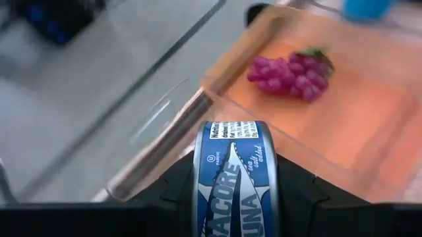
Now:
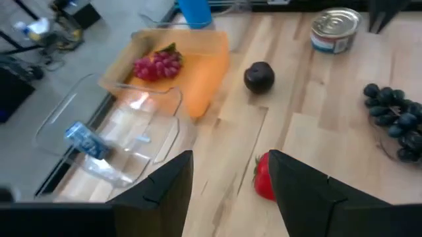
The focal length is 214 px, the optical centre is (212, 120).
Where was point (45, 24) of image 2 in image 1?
out of view
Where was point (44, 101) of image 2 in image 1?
[101, 35]
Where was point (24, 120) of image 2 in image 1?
[80, 51]
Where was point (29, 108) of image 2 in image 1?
[86, 39]
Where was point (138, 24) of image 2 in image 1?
out of view
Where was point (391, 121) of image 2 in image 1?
out of view
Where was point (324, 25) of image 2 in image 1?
out of view
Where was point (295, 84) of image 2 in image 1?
out of view
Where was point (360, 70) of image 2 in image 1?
out of view
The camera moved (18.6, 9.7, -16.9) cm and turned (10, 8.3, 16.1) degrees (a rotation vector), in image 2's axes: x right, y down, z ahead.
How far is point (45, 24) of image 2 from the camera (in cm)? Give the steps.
Match in image 1: out of view, so can't triangulate
Estimated depth ~ 262.6 cm
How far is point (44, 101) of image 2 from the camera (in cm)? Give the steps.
Match in image 1: (101, 35)
Lens distortion: small
With the camera's turn undone = (101, 35) rotated by (-10, -8.3, -16.1) degrees = (48, 109)
Disparity in y = 109 - 101 = 8 px, too small to triangulate
Estimated depth ~ 214.8 cm
